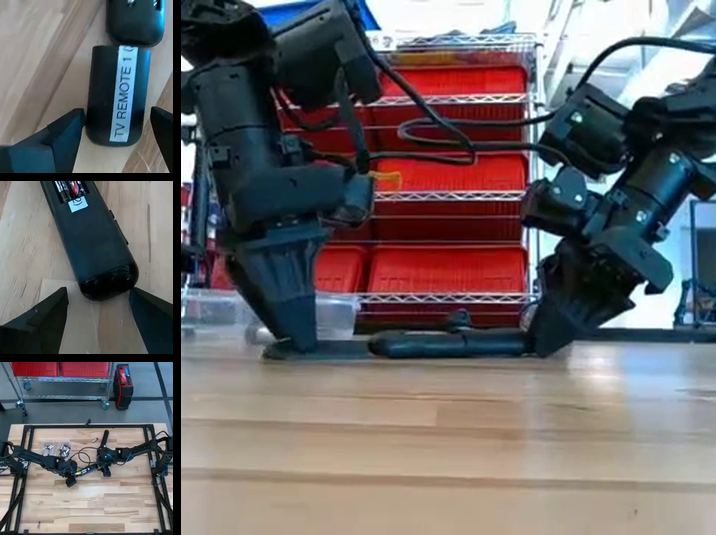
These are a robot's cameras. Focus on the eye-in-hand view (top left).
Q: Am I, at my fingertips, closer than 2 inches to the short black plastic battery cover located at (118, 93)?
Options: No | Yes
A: Yes
